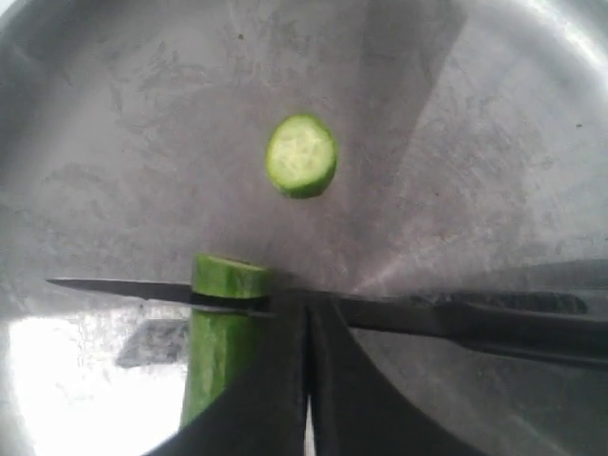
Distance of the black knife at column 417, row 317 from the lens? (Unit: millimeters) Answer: I'd say 145 mm.
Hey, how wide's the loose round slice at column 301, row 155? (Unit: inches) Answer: 0.9 in or so.
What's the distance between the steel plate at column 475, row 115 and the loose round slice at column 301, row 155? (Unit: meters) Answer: 0.060 m or so.
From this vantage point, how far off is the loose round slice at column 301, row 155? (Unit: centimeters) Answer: About 13.6 cm.
